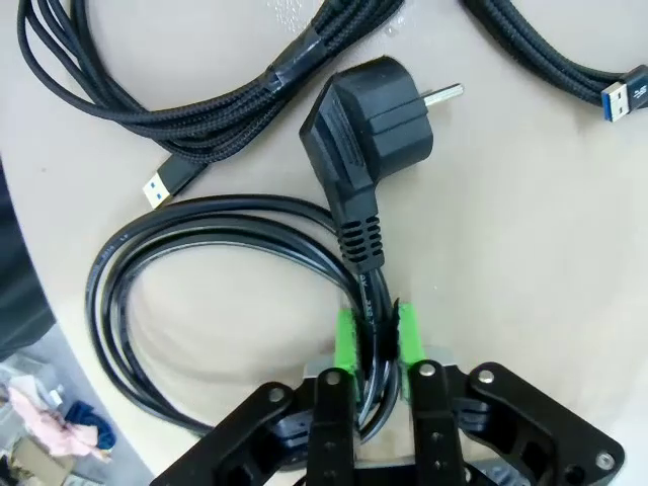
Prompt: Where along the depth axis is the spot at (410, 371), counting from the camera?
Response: 10.6cm

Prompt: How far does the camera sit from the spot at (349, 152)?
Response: 11.2cm

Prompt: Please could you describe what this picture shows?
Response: A black gripper with green tips is at a coiled black power cord with a plug, on a pale table that also has black braided USB cables.

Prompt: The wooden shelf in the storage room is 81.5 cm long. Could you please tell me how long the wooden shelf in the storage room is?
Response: 81.5 cm

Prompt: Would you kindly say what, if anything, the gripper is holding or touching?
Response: The gripper has its green-tipped jaws around a bundled black power cord.

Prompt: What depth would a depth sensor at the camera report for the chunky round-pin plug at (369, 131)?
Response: 10.4cm

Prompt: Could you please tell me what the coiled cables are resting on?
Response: A pale, rounded tabletop

